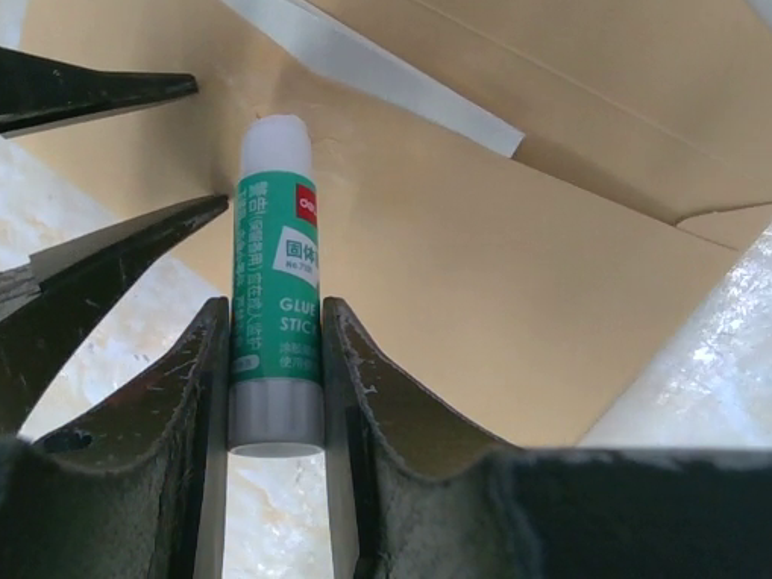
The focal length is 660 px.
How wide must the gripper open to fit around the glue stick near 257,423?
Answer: 17 mm.
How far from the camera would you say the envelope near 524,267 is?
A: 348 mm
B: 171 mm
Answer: B
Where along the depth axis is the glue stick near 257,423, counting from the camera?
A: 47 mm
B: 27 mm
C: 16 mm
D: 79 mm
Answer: D
